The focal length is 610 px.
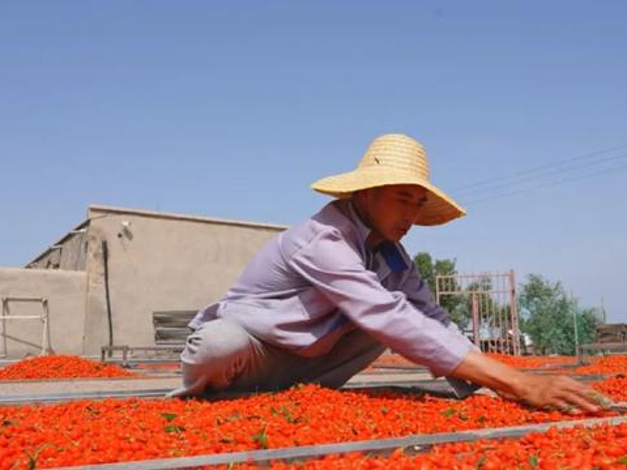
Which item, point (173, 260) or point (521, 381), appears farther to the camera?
point (173, 260)

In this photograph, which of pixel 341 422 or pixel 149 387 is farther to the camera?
pixel 149 387

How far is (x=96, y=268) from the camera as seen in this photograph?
12730 mm

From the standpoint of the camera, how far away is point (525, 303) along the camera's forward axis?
21.0 meters

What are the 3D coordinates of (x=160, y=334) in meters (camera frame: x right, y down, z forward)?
(-2.76, 1.79, 10.93)

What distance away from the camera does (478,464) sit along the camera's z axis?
4.55 ft

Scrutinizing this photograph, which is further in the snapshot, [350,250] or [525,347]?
[525,347]

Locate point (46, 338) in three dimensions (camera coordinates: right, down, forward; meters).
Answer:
(-5.28, 2.05, 12.02)

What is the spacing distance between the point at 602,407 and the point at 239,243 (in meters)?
12.8

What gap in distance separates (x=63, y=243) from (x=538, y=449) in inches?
606

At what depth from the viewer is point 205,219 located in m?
14.2

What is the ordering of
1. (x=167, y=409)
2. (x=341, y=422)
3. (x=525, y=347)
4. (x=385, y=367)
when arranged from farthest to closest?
(x=525, y=347) → (x=385, y=367) → (x=167, y=409) → (x=341, y=422)

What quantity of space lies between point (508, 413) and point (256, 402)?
2.95ft

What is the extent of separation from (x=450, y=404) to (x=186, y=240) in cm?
1205

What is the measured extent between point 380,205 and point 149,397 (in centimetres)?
143

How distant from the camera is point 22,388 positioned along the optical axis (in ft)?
14.8

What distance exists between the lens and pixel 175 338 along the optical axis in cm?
1096

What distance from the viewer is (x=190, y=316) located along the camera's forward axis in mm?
11654

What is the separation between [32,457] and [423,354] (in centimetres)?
131

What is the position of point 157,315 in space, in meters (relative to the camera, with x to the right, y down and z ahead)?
(-3.05, 1.57, 11.89)

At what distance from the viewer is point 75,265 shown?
13976 millimetres

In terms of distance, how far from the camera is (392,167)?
2490mm

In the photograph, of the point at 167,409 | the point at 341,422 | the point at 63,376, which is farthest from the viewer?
the point at 63,376
